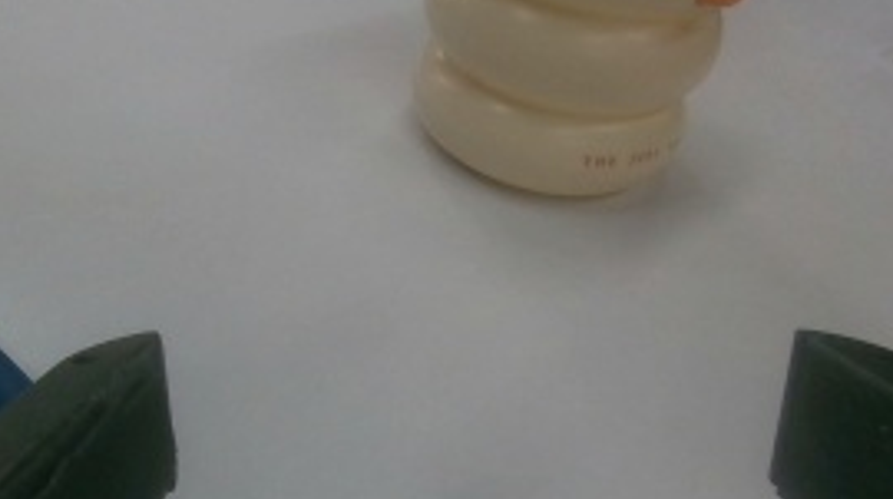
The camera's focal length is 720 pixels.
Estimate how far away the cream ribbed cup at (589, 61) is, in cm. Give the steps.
Physical size: about 9.6 cm
Edge pixels: (421, 61), (712, 61)
Size in pixels = 712 - 421 = 291 px
Depth = focal length * physical size / size in pixels = 720 * 9.6 / 291 = 23.8 cm
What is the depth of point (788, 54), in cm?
38.1
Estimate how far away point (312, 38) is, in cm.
32.2
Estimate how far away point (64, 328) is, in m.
0.187
